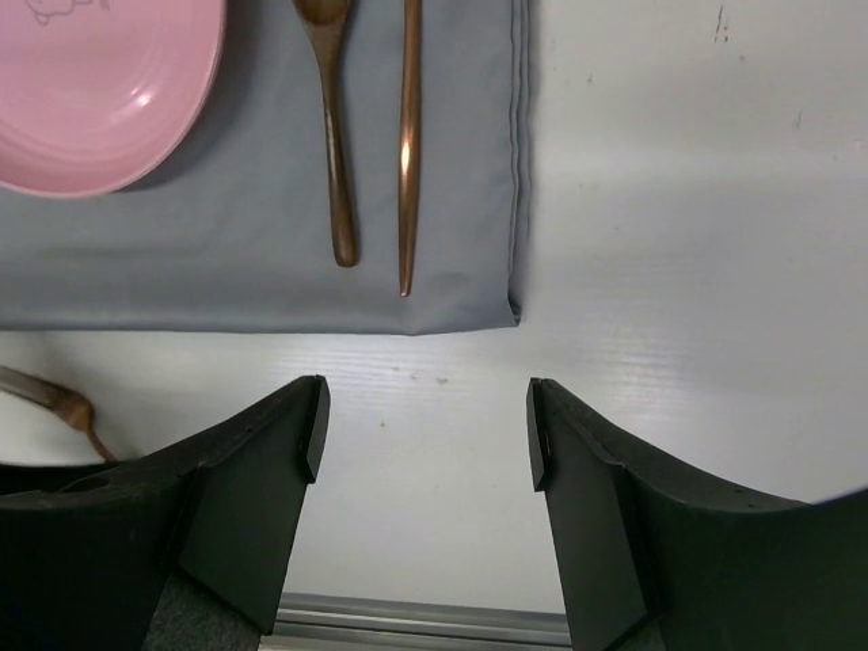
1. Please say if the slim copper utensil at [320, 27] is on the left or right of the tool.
Easy: left.
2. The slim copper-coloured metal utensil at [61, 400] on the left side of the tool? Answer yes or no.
yes
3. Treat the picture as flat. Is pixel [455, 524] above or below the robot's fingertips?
Pixel [455, 524] appears below the robot's fingertips in the picture.
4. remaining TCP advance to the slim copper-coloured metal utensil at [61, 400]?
Approx. 9.2 centimeters.
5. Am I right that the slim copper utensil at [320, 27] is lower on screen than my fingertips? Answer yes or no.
No.
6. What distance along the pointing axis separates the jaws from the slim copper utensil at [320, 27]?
That'd be 17.4 centimeters.
